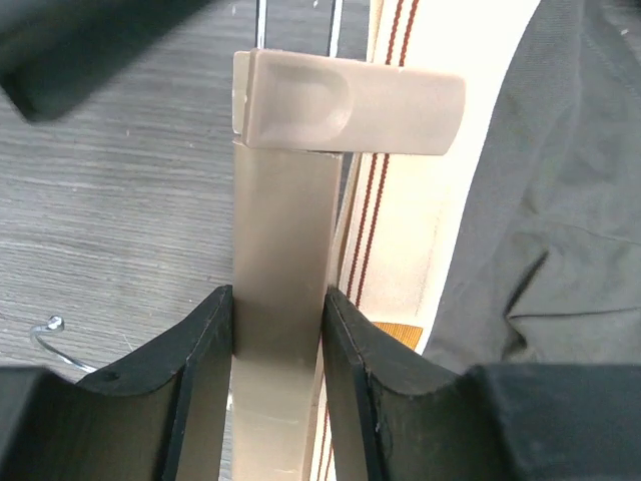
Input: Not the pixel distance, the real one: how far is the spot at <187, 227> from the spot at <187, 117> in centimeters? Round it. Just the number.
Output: 6
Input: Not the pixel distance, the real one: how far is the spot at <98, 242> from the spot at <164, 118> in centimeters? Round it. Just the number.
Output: 8
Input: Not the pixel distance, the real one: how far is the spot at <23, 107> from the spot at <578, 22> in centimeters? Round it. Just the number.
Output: 25
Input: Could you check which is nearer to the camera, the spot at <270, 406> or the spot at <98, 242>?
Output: spot at <270, 406>
